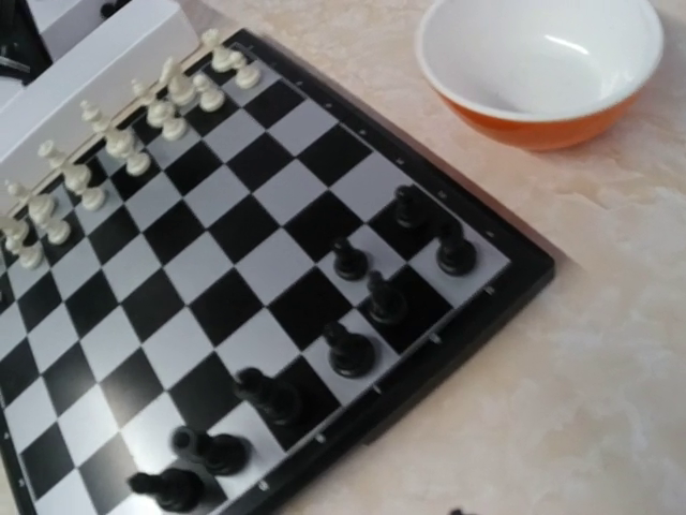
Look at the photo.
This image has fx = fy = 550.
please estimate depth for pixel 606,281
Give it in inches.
The distance from the camera to pixel 606,281 is 9.1 inches.
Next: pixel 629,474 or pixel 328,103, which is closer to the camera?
Of pixel 328,103 and pixel 629,474, the one nearer the lens is pixel 629,474.
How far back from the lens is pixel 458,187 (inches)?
From the lens, pixel 458,187 is about 10.2 inches away.
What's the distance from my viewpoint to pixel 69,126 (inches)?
The camera is separated from pixel 69,126 by 15.2 inches.
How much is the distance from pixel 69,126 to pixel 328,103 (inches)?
Measured point to point, pixel 69,126 and pixel 328,103 are 8.3 inches apart.
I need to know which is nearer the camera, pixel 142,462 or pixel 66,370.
Between pixel 142,462 and pixel 66,370, the one more in the foreground is pixel 142,462.
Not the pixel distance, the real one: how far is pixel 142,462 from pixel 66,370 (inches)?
Taking depth into account, pixel 142,462 and pixel 66,370 are 3.0 inches apart.
